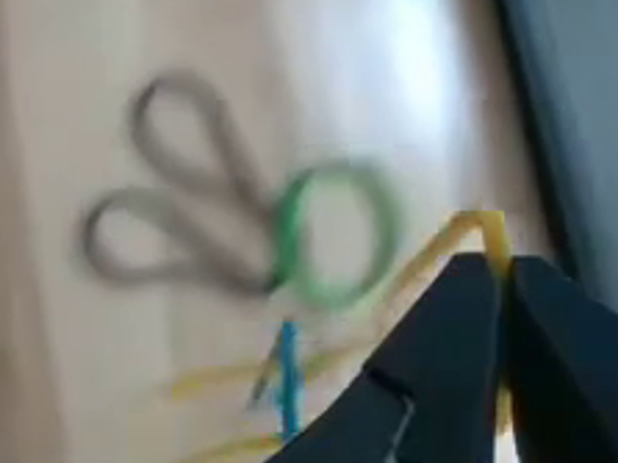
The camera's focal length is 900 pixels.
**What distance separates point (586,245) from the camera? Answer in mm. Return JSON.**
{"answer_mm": 386}

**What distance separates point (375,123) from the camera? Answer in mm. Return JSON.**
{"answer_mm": 357}

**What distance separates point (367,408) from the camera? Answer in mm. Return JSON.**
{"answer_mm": 71}

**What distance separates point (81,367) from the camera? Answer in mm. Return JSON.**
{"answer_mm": 257}

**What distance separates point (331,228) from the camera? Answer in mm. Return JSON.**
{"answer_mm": 326}

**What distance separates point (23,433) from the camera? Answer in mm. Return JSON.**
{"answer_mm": 244}

